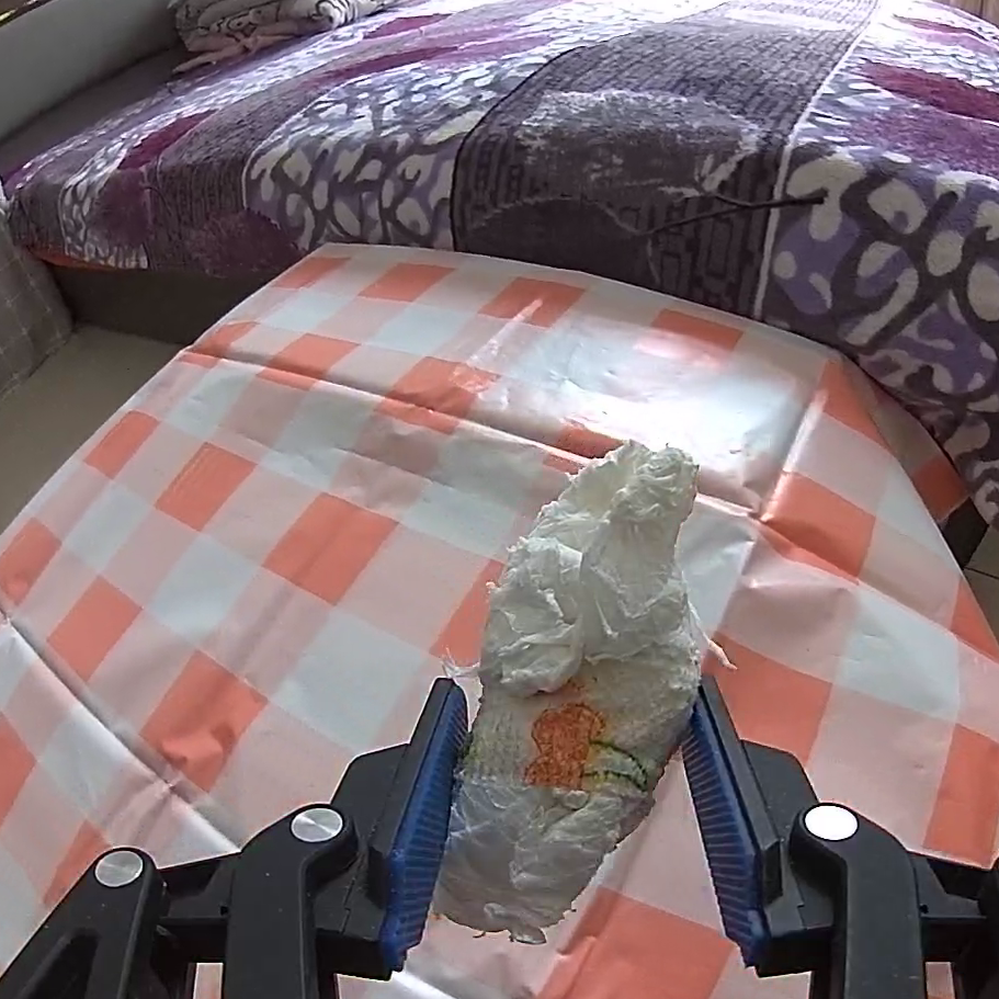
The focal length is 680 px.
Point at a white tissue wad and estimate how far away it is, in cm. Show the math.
Pixel: (592, 649)
Edge pixels: (479, 672), (690, 711)
Apparent size = √((690 - 479)² + (711 - 672)²) = 215 px
True size ≈ 3.4 cm
Depth = focal length × true size / apparent size = 680 × 3.4 / 215 = 10.8 cm
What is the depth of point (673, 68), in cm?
52.4
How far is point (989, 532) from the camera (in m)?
0.61
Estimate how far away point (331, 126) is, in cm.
56.3
